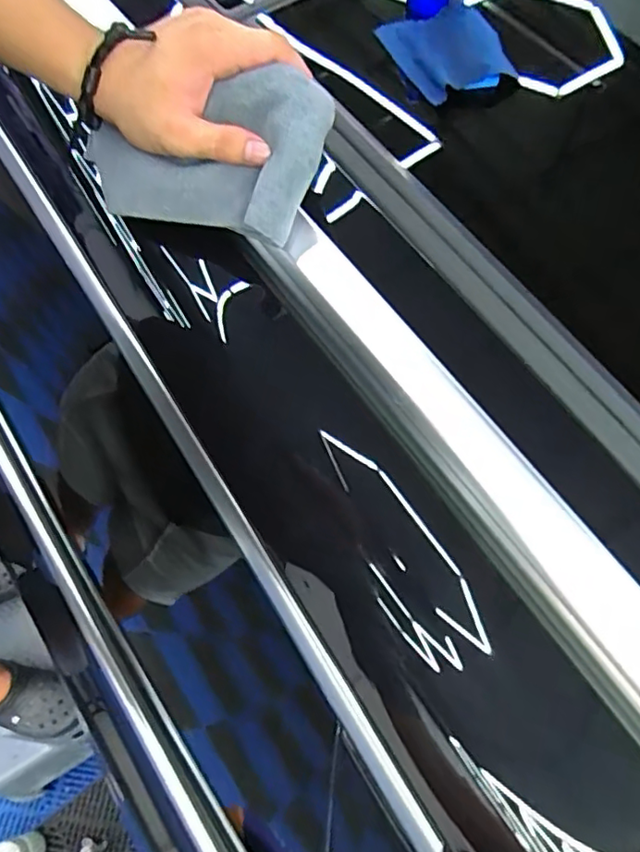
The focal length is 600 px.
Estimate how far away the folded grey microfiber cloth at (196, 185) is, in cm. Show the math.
Edge pixels: (87, 149), (324, 149)
True size: about 15.7 cm
Size in pixels = 324 - 87 = 237 px
Depth = focal length * true size / size in pixels = 600 * 15.7 / 237 = 39.7 cm
